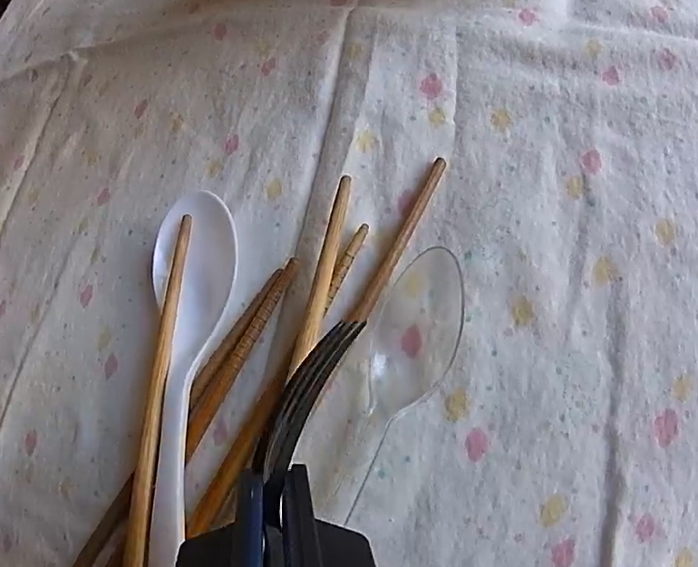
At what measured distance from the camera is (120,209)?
0.772 feet

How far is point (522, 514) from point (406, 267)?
87 millimetres

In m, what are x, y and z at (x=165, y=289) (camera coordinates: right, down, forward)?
(-0.069, 0.001, 0.205)

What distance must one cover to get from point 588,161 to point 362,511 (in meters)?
0.14

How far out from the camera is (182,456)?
0.17m

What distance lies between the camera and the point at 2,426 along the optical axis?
0.22 meters

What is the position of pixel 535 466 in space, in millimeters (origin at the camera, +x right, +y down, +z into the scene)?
(57, 52, 153)

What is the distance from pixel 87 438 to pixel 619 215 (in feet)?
0.71

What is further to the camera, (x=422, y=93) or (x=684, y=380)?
(x=422, y=93)

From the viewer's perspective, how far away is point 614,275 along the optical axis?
0.543 feet

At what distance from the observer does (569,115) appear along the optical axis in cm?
18.8

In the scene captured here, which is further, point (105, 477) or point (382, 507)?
point (105, 477)

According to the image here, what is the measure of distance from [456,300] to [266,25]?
0.16 m

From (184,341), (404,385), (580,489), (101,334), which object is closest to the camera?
(580,489)

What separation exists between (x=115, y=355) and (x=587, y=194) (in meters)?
0.19

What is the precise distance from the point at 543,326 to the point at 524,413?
1.08 inches

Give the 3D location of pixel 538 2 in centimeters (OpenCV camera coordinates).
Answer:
(8.4, -12.1, 20.8)

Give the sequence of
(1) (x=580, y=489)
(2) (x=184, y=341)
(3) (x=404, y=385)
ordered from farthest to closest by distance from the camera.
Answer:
(2) (x=184, y=341) > (3) (x=404, y=385) > (1) (x=580, y=489)

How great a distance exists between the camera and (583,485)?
0.15 m

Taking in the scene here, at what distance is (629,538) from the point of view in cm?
13.7

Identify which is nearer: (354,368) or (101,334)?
(354,368)

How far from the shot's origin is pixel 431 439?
6.49 inches

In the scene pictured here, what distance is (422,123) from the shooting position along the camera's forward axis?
0.665 ft
